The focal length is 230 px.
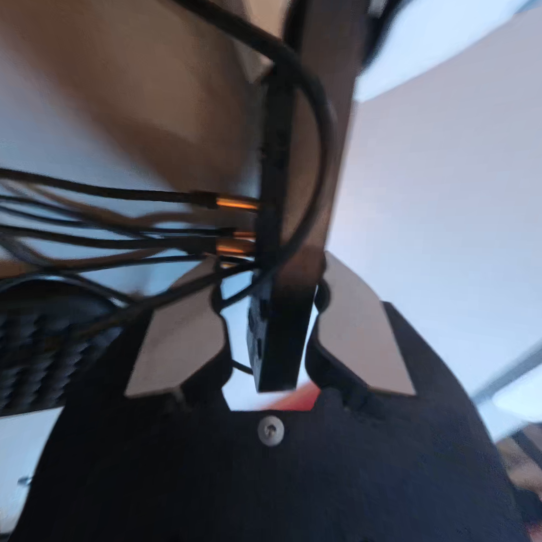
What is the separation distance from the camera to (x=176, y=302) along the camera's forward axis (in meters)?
0.09

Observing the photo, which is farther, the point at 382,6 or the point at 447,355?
the point at 447,355

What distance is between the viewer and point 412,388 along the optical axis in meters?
0.06

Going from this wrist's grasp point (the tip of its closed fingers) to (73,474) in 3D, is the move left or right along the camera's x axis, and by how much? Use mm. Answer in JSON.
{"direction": "left", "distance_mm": 40}

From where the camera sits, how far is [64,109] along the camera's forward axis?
0.11 m

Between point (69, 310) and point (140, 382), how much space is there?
5.29 inches

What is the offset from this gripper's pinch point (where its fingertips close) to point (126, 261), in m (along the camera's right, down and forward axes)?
(-0.099, 0.002, 0.012)

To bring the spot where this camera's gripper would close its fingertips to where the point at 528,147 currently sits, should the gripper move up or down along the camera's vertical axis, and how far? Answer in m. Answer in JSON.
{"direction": "up", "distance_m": 0.076}

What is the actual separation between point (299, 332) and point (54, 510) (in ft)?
0.26

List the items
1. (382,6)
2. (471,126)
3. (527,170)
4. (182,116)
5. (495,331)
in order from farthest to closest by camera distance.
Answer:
(495,331)
(527,170)
(471,126)
(182,116)
(382,6)

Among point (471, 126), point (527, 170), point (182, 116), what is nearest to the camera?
point (182, 116)

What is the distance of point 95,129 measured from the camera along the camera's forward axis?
119 millimetres

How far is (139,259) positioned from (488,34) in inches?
9.44

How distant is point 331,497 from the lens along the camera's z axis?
41mm

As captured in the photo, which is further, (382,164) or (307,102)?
(382,164)

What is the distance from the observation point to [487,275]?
21.2 cm

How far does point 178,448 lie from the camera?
0.05 metres

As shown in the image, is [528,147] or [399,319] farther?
[528,147]

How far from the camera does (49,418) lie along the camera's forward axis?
0.23 meters

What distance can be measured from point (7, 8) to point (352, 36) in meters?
0.14

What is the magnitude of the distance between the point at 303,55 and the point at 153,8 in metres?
0.09

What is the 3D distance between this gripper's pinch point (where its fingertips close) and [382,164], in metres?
0.10

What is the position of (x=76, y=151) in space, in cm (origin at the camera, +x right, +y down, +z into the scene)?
(-10.5, -6.4, 12.2)

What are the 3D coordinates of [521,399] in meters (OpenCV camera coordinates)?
(0.386, 0.197, 0.350)

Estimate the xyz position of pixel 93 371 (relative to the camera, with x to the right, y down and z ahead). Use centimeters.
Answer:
(-5.1, 2.9, 6.6)

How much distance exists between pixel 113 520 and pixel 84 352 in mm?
176

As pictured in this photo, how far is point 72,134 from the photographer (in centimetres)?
11.8
